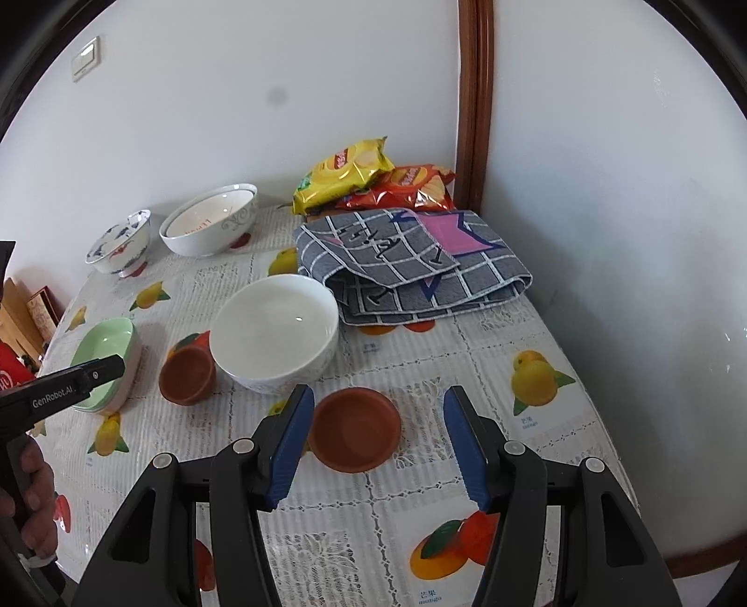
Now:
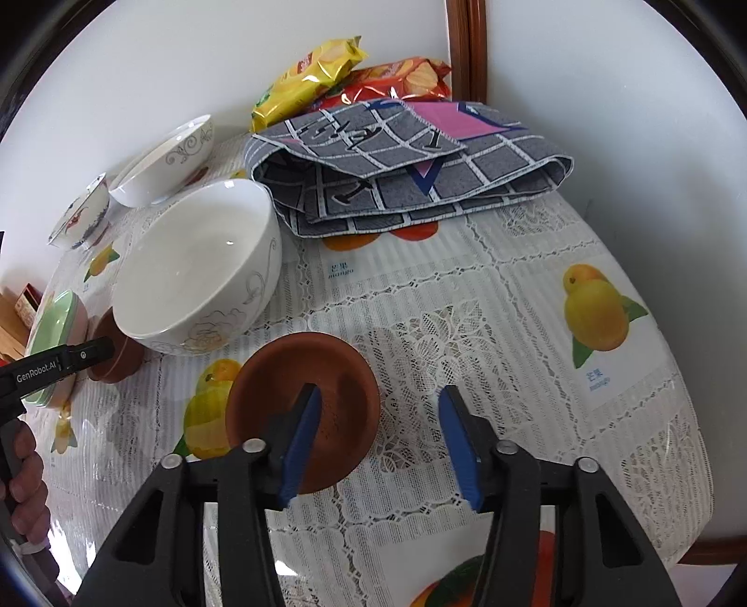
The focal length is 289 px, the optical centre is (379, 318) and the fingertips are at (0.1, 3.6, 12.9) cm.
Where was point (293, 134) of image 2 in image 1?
[334, 233]
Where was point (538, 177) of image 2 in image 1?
[506, 290]
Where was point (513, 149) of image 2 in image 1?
[491, 268]
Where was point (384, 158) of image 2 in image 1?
[402, 270]
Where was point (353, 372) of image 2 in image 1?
[386, 411]
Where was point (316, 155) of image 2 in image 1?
[356, 261]
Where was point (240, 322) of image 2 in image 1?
[314, 377]
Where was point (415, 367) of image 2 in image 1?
[417, 411]
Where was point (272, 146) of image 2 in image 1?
[321, 248]
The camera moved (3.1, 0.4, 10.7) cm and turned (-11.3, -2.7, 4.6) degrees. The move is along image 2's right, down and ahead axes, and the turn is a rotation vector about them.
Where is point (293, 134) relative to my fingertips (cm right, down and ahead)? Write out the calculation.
In image 1: (334, 233)
Lens distortion: too large to triangulate
Depth: about 23.4 cm
Right of the camera: about -8.5 cm
Down from the camera: about -18.2 cm
From the fingertips = (right, down, depth) - fingertips = (-8.5, -18.2, 23.4) - (0.1, 3.6, 12.9) = (-8.6, -21.8, 10.5) cm
Between the fingers? no
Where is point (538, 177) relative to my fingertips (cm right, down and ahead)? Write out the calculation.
In image 1: (506, 290)
Lens distortion: too large to triangulate
Depth: about 17.6 cm
Right of the camera: about 12.1 cm
Down from the camera: about -10.7 cm
From the fingertips = (right, down, depth) - fingertips = (12.1, -10.7, 17.6) - (0.1, 3.6, 12.9) = (12.0, -14.3, 4.7) cm
Between the fingers? no
